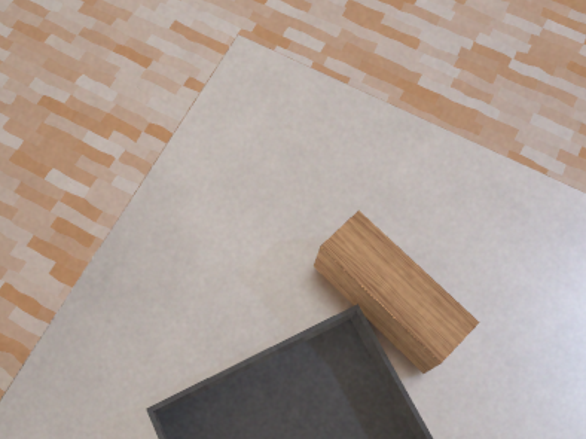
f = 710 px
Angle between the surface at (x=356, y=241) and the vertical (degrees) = 90
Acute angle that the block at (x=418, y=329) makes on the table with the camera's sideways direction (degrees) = 45
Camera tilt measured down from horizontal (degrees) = 69
